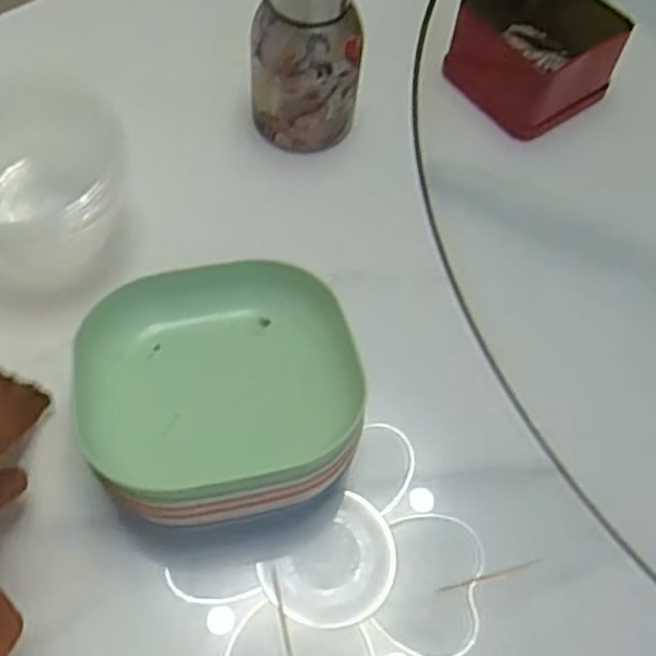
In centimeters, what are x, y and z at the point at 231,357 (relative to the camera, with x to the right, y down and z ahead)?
(-5.4, 1.6, 43.8)

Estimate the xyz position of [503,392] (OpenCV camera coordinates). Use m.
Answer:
(0.104, 0.038, 0.471)

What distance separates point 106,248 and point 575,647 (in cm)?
35.1

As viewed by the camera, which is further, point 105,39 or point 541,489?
point 105,39

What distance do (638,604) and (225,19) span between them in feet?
1.659

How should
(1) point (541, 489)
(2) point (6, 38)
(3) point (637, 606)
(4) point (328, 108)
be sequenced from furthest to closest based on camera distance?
(2) point (6, 38) > (4) point (328, 108) > (1) point (541, 489) > (3) point (637, 606)

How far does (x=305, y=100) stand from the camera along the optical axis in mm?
502

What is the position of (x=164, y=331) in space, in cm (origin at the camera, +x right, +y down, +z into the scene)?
(-9.1, 0.2, 43.4)

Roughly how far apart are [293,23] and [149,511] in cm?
29.1

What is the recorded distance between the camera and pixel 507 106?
559 mm

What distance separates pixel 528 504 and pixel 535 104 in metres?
0.271

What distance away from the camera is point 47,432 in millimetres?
424

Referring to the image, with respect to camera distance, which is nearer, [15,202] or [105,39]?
[15,202]

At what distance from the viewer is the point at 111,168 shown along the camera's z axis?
0.466 meters

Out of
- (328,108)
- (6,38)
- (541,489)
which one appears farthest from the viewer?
(6,38)

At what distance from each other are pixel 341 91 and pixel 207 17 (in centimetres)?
18.5

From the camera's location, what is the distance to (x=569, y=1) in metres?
0.582

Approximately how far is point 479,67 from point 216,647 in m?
0.417

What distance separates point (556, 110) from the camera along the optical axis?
0.564 meters

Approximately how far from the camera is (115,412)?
1.391 feet

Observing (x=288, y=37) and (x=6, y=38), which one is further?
(x=6, y=38)

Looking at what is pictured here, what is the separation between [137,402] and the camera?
42.6 cm

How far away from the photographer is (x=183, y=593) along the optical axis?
41.2cm
